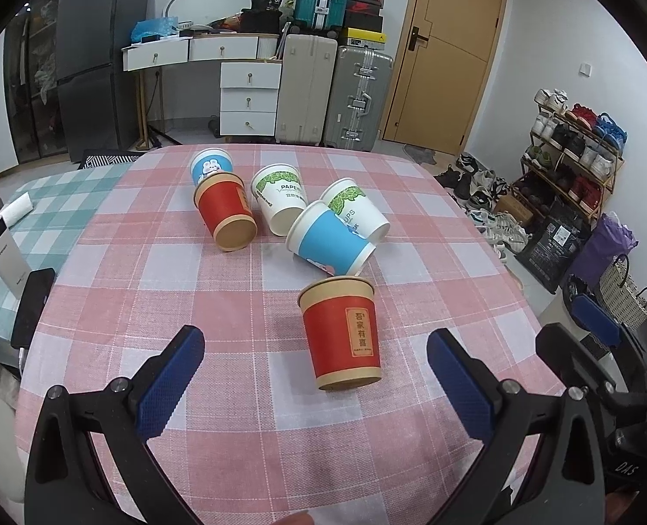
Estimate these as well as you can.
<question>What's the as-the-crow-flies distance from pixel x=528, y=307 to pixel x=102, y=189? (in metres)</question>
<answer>0.95 metres.</answer>
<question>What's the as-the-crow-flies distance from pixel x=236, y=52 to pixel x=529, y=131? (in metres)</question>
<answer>2.33 metres.</answer>
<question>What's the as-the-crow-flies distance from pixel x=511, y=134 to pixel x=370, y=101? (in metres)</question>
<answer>1.52 metres.</answer>
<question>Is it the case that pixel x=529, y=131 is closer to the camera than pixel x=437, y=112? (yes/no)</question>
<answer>Yes.</answer>
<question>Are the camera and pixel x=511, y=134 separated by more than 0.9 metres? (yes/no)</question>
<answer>Yes.</answer>
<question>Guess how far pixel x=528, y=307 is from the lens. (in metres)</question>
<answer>0.34 metres.</answer>
